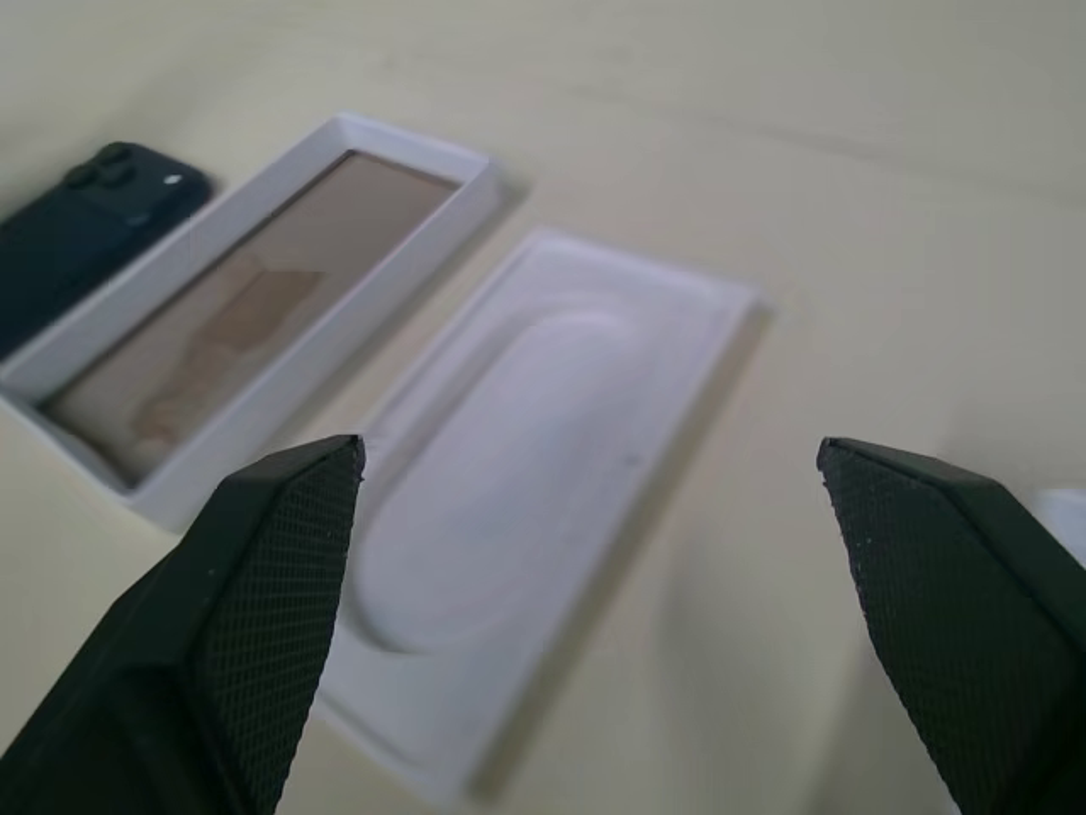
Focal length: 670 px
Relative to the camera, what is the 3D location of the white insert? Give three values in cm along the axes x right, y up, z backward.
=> (-0.4, -1.0, -19.2)
